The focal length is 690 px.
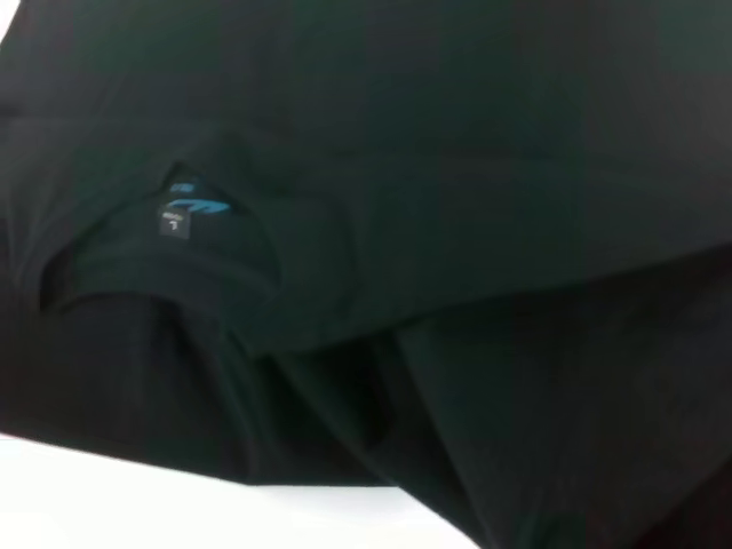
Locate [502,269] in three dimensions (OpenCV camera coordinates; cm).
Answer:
(5.1, -0.3, 27.3)

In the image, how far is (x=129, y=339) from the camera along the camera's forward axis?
338mm

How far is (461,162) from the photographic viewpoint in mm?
307

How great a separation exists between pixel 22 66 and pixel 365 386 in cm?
38.1

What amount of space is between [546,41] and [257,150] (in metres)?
0.151

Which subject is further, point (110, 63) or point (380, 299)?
point (110, 63)

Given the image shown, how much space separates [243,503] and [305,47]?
0.795 ft

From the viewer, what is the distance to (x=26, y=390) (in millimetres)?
349

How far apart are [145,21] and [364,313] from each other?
0.946 feet

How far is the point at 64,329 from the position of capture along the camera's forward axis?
35.8cm

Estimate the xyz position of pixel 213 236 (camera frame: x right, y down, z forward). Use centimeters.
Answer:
(-8.0, -2.0, 34.7)

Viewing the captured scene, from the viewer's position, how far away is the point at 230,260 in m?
0.335

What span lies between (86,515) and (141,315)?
0.093 meters

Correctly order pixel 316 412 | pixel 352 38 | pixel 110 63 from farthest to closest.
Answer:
1. pixel 110 63
2. pixel 352 38
3. pixel 316 412

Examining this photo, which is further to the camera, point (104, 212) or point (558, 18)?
point (104, 212)

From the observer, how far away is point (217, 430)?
0.965ft

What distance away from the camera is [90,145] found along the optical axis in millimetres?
420

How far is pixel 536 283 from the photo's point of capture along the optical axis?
26.3cm

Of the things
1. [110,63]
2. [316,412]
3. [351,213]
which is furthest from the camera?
[110,63]

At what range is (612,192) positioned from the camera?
10.67 inches

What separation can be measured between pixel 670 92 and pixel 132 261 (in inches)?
10.12

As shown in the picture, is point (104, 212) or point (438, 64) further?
point (104, 212)

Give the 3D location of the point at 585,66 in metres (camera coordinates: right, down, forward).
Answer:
(0.092, -0.092, 0.304)
